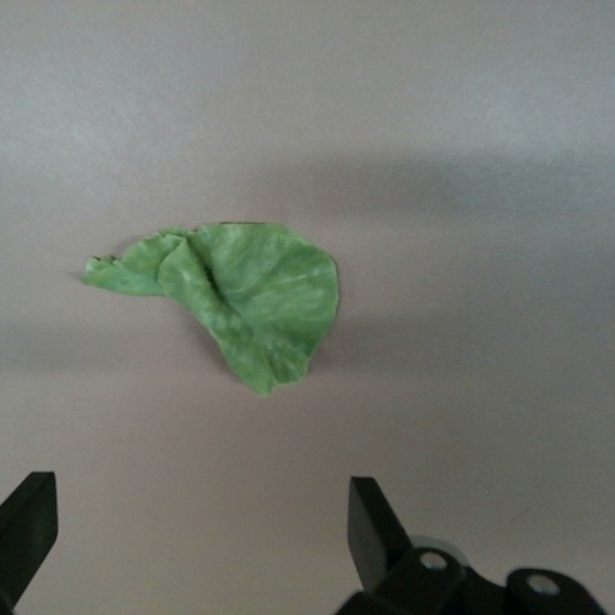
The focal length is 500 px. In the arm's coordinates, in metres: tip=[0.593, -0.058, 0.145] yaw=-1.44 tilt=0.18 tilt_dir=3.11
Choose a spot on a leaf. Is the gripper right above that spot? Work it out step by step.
Leaf: at (260, 287)
Spot straight below the gripper: (223, 362)
Offset right in the image ≈ 0.021 m
Offset up in the image ≈ 0.040 m
Image right, in the arm's axes = (cos(yaw), sin(yaw)) = (cos(-1.44), sin(-1.44)) = (0.130, -0.991)
Image up, in the arm's axes = (-sin(yaw), cos(yaw)) = (0.991, 0.130)
Move = offset right · image right + offset up · image up = 0.021 · (0.130, -0.991) + 0.040 · (0.991, 0.130) = (0.042, -0.016) m
New position = tip + move = (0.593, -0.058) + (0.042, -0.016) = (0.635, -0.074) m
Length of the move = √(0.042² + (-0.016)²) = 0.045 m
Lined up (within 0.02 m)? 0.045 ≥ 0.02, so no
